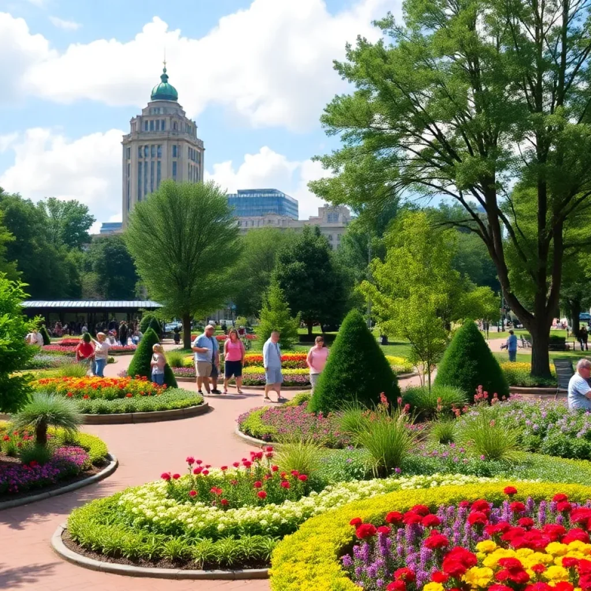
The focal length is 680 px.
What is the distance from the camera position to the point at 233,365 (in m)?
18.2

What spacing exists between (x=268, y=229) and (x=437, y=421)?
60.7 m

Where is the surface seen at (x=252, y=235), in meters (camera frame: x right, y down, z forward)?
(-4.42, -6.21, 70.44)

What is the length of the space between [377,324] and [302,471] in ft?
44.7

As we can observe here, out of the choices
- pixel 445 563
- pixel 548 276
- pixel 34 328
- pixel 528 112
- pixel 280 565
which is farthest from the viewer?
pixel 548 276

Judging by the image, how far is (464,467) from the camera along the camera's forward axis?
27.1 feet

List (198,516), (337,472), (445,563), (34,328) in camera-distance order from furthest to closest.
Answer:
(34,328) > (337,472) > (198,516) > (445,563)

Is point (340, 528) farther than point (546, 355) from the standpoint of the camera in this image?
No

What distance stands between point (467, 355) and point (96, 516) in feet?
30.7

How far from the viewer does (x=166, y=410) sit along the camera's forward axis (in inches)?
562

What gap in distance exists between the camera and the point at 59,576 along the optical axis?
18.6 ft

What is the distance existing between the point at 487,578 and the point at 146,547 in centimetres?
311

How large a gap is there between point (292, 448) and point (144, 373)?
441 inches

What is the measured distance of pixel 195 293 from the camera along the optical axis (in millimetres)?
40125

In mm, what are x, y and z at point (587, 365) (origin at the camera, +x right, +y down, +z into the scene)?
(4330, 1030, 10141)

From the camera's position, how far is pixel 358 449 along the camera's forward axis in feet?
29.3

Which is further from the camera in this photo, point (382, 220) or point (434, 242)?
point (382, 220)

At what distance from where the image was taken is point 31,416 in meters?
9.41

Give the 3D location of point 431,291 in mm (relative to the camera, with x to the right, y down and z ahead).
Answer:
(3595, -114, 18109)

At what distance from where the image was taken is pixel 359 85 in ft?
68.5

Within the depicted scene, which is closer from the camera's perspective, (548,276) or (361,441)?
(361,441)

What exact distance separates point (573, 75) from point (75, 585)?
20.2 metres

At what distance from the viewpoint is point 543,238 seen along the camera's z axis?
21.5m
